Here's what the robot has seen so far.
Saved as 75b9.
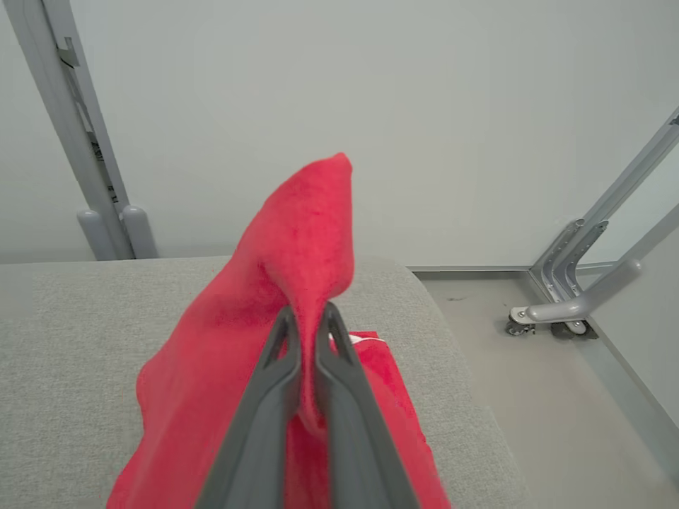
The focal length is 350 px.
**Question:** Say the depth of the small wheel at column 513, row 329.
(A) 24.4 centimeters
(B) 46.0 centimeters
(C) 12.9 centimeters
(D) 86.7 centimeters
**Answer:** D

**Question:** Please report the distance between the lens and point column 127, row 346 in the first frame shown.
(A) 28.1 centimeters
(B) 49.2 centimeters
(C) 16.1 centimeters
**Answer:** A

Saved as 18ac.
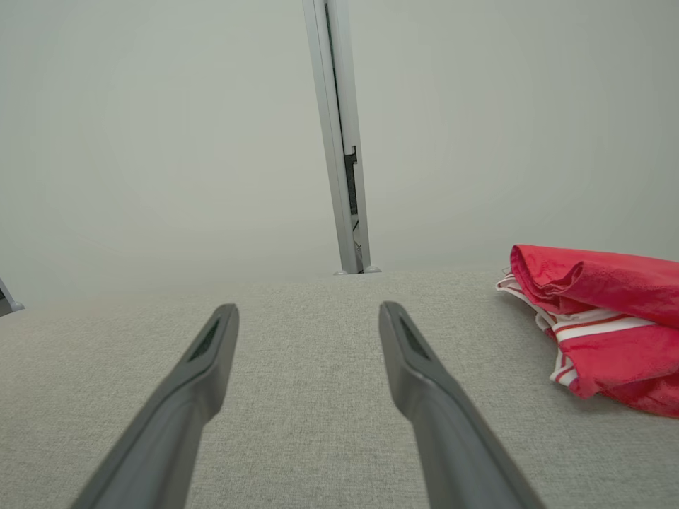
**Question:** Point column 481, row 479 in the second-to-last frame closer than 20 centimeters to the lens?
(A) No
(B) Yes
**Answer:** A

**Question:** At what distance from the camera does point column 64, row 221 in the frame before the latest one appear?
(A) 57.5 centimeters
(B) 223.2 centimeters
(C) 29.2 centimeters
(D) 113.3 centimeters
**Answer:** A

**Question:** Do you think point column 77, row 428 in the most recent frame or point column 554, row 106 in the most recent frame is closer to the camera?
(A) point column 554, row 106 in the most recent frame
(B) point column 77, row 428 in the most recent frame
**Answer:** B

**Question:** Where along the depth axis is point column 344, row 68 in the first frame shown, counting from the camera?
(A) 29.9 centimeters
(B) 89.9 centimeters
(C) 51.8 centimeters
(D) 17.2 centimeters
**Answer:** C

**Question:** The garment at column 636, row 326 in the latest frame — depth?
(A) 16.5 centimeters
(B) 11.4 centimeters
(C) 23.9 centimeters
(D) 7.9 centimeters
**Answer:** C

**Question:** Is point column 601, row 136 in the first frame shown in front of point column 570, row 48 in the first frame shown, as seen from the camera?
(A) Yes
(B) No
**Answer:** B

